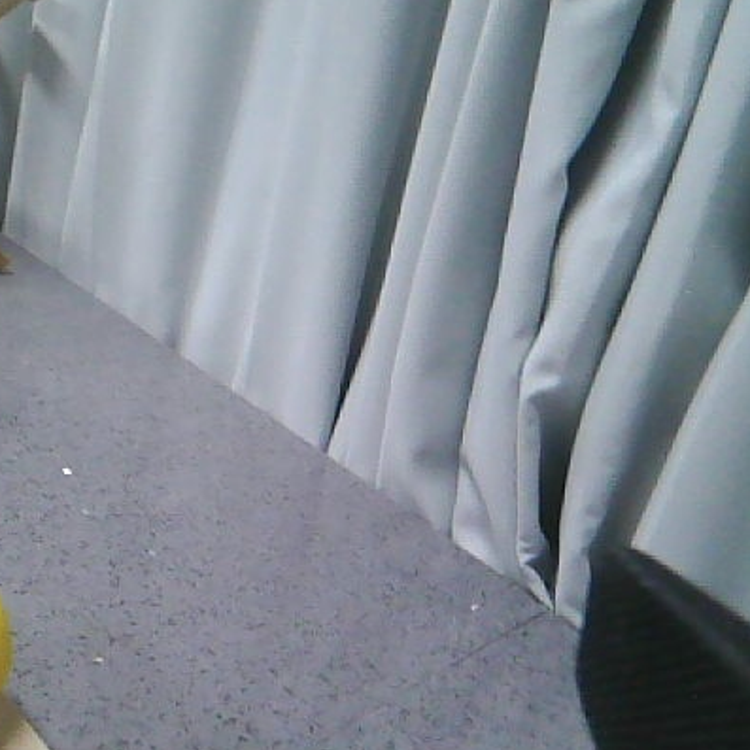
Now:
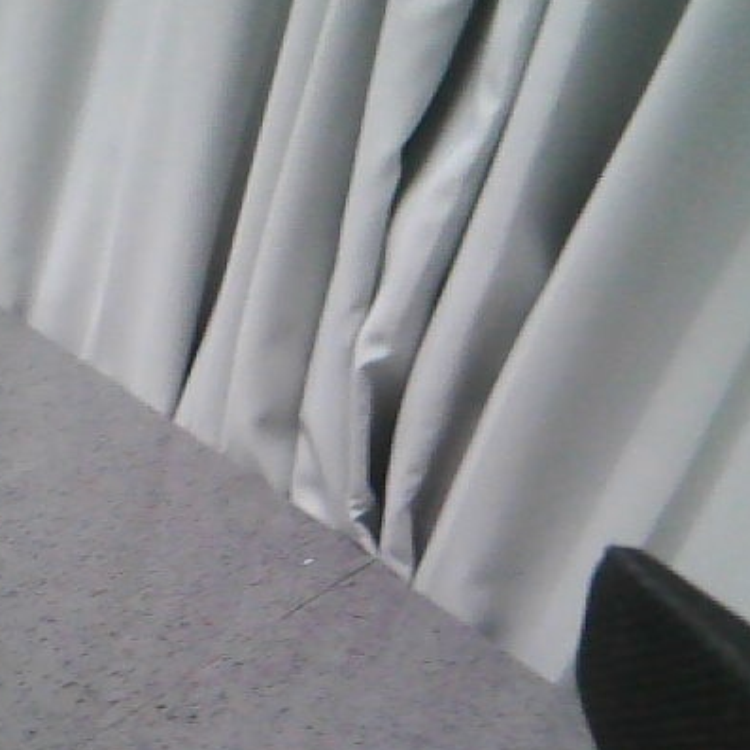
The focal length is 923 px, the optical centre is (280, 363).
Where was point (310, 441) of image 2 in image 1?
[473, 477]
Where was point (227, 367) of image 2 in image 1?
[381, 396]
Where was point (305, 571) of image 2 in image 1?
[472, 617]
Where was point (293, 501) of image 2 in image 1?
[456, 541]
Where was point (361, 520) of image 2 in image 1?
[533, 565]
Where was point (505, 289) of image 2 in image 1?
[692, 311]
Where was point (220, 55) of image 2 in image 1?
[374, 78]
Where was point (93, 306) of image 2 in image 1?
[243, 335]
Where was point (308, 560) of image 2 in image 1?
[475, 605]
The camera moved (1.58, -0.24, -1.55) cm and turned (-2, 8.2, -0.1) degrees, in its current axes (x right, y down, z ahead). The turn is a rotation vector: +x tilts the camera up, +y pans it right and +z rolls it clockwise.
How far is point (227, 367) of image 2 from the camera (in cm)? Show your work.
In image 1: (381, 396)
Lens distortion: small
With the camera's turn undone = (381, 396) rotated by (2, -8.2, 0.1) degrees = (248, 364)
Disparity in x = 248 - 227 = 21 px
Pixels from centre = 248 - 280 = -32 px
Depth = (focal length * move right - pixels from centre * move ahead) / disparity = (923 * 1.58 - (-32) * (-1.55)) / 21 = (1458.34 - 49.6) / 21 = 1408.74 / 21 = 67.1 cm
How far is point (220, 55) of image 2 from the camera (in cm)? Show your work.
In image 1: (374, 78)
Lens distortion: small
With the camera's turn undone = (374, 78) rotated by (2, -8.2, 0.1) degrees = (242, 44)
Disparity in x = 242 - 220 = 22 px
Pixels from centre = 242 - 280 = -38 px
Depth = (focal length * move right - pixels from centre * move ahead) / disparity = (923 * 1.58 - (-38) * (-1.55)) / 22 = (1458.34 - 58.9) / 22 = 1399.44 / 22 = 63.6 cm
